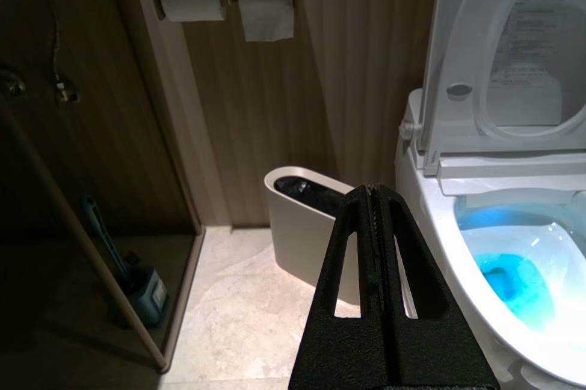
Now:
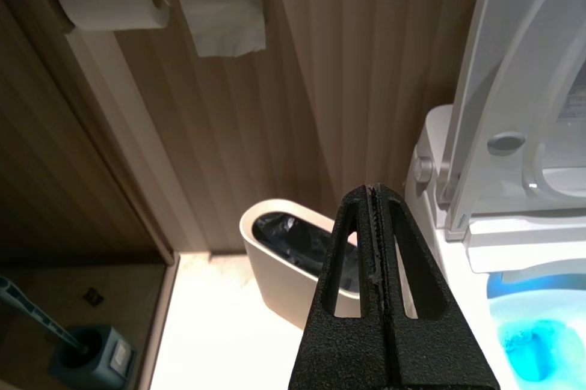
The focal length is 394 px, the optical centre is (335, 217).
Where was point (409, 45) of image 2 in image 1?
[395, 42]
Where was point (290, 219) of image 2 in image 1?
[304, 182]
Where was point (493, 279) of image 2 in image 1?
[459, 202]
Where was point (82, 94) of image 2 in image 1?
[151, 76]
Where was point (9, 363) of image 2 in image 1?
[61, 308]
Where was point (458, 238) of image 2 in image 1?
[433, 173]
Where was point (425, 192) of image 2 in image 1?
[409, 148]
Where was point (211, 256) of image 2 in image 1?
[232, 229]
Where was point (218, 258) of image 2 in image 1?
[238, 231]
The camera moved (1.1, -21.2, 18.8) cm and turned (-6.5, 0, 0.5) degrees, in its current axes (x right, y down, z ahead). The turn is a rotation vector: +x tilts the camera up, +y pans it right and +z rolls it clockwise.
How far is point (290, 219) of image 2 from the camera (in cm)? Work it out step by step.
Same point in image 1: (304, 182)
Lens distortion: small
With the camera's turn undone = (304, 182) rotated by (6.5, 0, -0.5) degrees = (303, 137)
Shift in y = 137 − 219 = -82 px
Pixels from centre = 137 − 217 = -80 px
Depth = (focal length × move down − pixels from centre × move ahead) ÷ shift = (394 × (-21.2) − (-80) × 18.8) ÷ (-82) = (-8352.8 − (-1504)) ÷ (-82) = -6848.8 ÷ (-82) = 83.5 cm
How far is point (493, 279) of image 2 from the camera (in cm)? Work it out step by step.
Same point in image 1: (459, 202)
Lens distortion: small
With the camera's turn undone = (459, 202) rotated by (6.5, 0, -0.5) degrees = (460, 156)
Shift in y = 156 − 279 = -123 px
Pixels from centre = 156 − 217 = -61 px
Depth = (focal length × move down − pixels from centre × move ahead) ÷ shift = (394 × (-21.2) − (-61) × 18.8) ÷ (-123) = (-8352.8 − (-1146.8)) ÷ (-123) = -7206 ÷ (-123) = 58.6 cm
